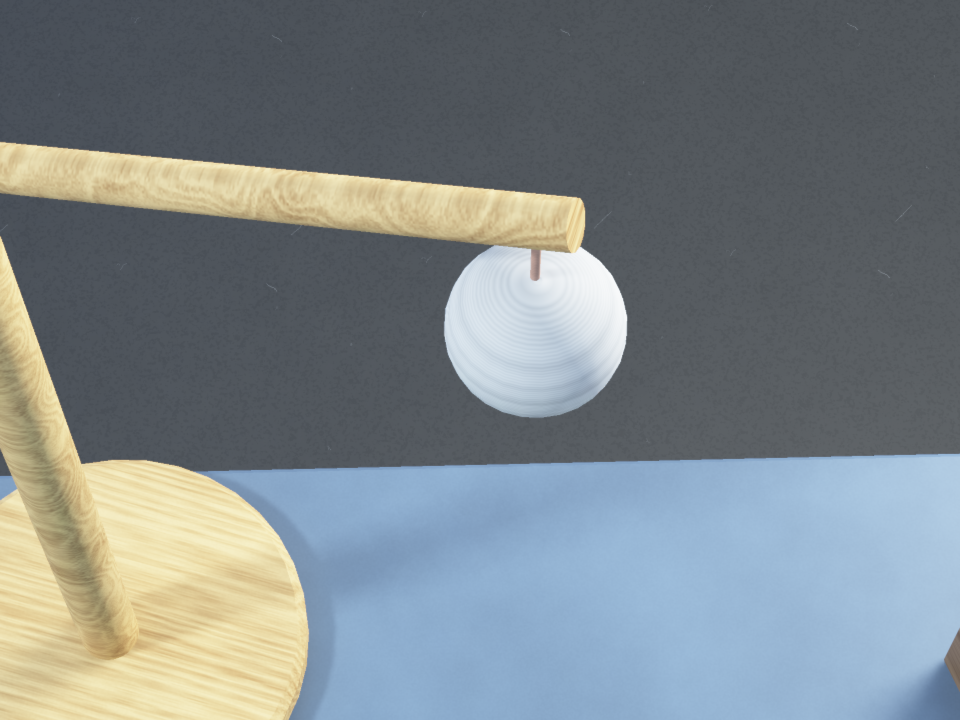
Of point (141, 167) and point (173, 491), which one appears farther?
point (173, 491)

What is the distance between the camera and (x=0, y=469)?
170.0cm

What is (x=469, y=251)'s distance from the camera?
179.0cm

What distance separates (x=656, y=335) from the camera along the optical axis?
5.756 feet

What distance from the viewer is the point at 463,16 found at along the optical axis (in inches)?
74.78

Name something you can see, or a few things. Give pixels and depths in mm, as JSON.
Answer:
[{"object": "ball", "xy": [535, 330], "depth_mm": 476}]

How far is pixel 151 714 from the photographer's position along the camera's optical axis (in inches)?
29.58

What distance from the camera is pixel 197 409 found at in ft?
5.656

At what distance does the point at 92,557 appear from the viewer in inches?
27.23

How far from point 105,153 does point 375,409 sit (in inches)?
48.55

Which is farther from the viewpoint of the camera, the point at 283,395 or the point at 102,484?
the point at 283,395

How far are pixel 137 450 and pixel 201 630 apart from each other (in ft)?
3.138

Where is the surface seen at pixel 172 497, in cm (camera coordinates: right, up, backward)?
(-10.7, -4.8, -78.9)

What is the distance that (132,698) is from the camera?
2.473ft

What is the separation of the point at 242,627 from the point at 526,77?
115.6 cm

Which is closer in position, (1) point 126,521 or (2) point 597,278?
(2) point 597,278

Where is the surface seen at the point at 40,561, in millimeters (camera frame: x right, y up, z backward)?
(-150, -69, -777)

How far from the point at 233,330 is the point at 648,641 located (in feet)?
3.334
